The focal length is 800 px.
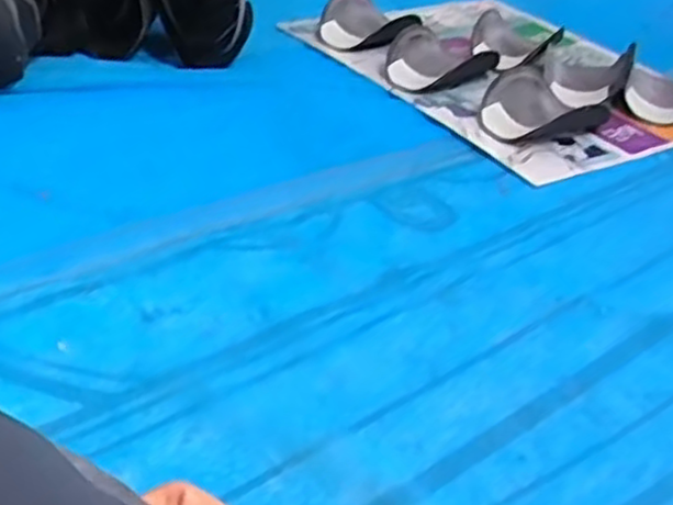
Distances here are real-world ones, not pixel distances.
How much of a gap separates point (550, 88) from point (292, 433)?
64.2 cm

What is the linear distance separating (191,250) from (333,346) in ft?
0.49

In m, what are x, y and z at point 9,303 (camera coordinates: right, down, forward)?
(-0.221, 0.035, 0.540)

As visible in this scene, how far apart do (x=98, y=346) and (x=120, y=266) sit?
0.09 m

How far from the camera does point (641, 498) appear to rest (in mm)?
466

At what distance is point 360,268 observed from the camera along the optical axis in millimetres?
611

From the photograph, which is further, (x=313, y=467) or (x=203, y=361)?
(x=203, y=361)

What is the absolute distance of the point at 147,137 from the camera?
2.427ft

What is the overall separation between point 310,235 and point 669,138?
1.715ft

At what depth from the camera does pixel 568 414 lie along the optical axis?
0.51 meters

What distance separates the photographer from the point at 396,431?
0.49 m

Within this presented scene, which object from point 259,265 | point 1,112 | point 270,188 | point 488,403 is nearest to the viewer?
point 488,403

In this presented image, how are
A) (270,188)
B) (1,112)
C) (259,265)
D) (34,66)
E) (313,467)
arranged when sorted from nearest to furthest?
(313,467), (259,265), (270,188), (1,112), (34,66)

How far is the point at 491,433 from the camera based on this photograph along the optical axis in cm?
49.0

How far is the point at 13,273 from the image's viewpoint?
1.858 ft

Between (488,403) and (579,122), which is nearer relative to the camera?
(488,403)

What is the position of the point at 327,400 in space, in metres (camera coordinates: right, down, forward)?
(-0.005, 0.092, 0.494)

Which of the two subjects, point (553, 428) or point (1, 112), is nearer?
point (553, 428)

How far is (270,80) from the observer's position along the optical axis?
916 mm

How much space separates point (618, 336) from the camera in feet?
1.94

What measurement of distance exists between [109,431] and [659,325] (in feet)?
1.33

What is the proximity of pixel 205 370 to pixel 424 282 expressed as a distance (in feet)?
0.62

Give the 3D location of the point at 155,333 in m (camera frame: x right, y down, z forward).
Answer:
(-0.121, 0.054, 0.532)
